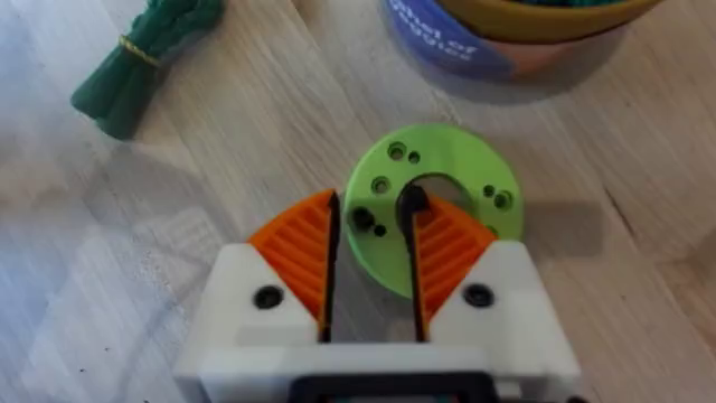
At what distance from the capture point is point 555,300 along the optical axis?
21.6 centimetres

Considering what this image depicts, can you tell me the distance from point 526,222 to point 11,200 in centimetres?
28.6

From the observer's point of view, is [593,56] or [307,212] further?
[593,56]

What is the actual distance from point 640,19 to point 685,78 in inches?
1.61

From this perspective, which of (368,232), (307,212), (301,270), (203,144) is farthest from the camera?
(203,144)

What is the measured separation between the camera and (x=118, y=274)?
0.22 meters

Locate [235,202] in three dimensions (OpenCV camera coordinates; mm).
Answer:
(-70, 3, 224)

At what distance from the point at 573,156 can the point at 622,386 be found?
12.3cm

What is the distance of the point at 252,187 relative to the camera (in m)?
0.23

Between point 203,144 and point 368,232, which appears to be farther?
point 203,144

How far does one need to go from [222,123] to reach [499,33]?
152 mm

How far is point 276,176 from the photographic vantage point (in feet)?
0.74

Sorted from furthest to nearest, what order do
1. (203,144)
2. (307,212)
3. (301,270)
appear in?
1. (203,144)
2. (307,212)
3. (301,270)

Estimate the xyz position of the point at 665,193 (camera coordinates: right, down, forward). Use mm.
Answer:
(162, -1, 219)

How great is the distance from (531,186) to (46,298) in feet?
0.89

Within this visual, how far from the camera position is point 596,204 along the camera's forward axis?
0.22 meters

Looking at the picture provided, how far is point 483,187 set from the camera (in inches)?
8.30

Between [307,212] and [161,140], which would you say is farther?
[161,140]

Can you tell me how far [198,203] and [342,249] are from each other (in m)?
0.08

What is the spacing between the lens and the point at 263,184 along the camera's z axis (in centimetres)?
22.4

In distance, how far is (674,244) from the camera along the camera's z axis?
217 millimetres

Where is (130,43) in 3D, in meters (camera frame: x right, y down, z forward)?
(-0.118, -0.077, 0.207)

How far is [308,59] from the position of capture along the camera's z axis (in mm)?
229
